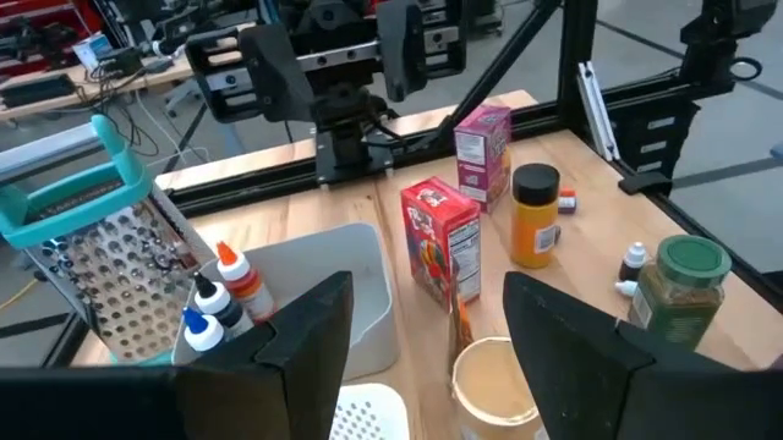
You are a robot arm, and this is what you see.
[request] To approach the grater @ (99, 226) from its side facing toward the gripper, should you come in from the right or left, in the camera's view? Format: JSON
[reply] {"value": "right"}
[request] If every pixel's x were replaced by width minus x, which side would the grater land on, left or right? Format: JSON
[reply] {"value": "right"}
